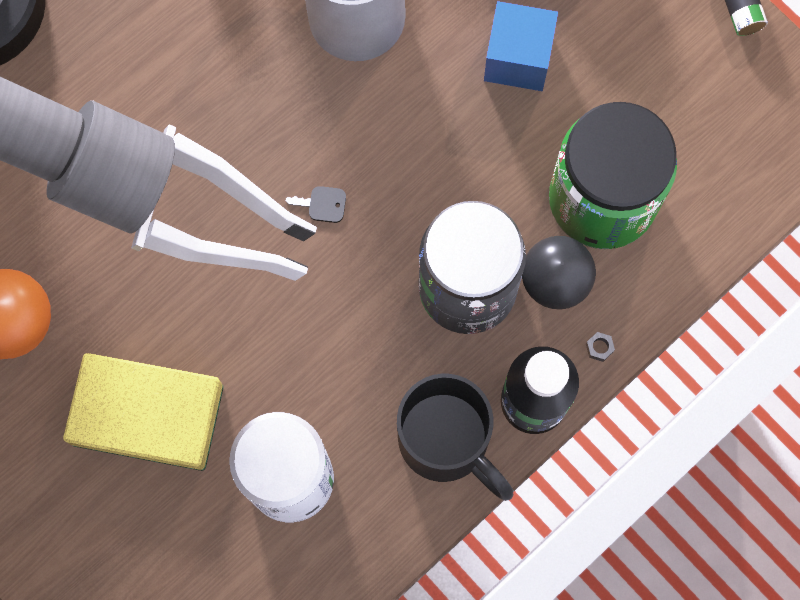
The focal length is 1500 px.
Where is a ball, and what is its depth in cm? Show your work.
Position in the image: (559, 272)
Endpoints: (552, 308), (566, 237)
Apparent span = √((566 - 552)² + (308 - 237)²) = 72 px
Actual span ≈ 5.5 cm
Depth = focal length × actual span / apparent span = 1500 × 5.5 / 72 = 114.6 cm
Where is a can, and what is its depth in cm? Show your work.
Position in the image: (282, 467)
Endpoints: (250, 500), (316, 433)
Apparent span = √((316 - 250)² + (500 - 433)²) = 94 px
Actual span ≈ 6.4 cm
Depth = focal length × actual span / apparent span = 1500 × 6.4 / 94 = 102.1 cm
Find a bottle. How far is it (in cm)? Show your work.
Position in the image: (539, 389)
Endpoints: (507, 374), (570, 406)
Apparent span = √((570 - 507)² + (406 - 374)²) = 71 px
Actual span ≈ 5.0 cm
Depth = focal length × actual span / apparent span = 1500 × 5.0 / 71 = 105.6 cm
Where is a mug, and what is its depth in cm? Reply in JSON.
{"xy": [449, 432], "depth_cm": 115.0}
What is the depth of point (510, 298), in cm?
110.6
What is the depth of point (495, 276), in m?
1.061
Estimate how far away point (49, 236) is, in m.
1.194
